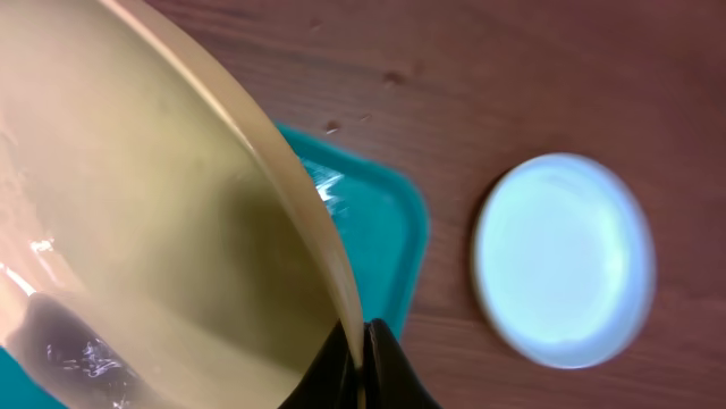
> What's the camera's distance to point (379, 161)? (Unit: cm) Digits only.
31.8
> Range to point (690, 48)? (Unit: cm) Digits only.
43.1
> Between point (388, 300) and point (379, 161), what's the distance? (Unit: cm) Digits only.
11.6
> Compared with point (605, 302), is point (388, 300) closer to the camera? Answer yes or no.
yes
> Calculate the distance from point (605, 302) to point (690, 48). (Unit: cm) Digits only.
32.7
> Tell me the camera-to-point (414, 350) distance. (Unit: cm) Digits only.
30.7
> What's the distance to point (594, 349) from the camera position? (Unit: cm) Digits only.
33.6
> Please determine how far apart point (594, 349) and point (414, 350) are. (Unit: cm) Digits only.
17.4
